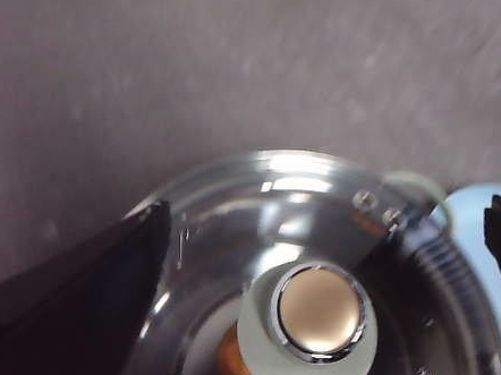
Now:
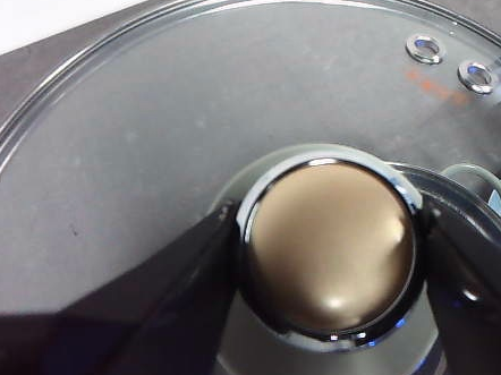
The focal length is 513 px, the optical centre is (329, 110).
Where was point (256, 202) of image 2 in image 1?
moved
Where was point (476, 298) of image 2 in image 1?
on the gripper
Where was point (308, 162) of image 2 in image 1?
moved
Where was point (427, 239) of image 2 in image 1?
on the gripper
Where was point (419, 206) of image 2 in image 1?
on the gripper
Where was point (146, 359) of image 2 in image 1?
on the gripper
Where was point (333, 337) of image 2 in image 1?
moved
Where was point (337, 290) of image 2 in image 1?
moved
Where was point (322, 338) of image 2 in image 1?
moved
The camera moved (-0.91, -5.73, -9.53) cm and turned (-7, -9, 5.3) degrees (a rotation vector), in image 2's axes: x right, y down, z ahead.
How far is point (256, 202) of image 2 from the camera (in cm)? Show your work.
Match in image 1: it moved, so can't triangulate
Estimated depth ≈ 11.4 cm
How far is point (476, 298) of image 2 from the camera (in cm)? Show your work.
Match in image 1: it moves with the camera, so can't triangulate
Estimated depth ≈ 8.8 cm
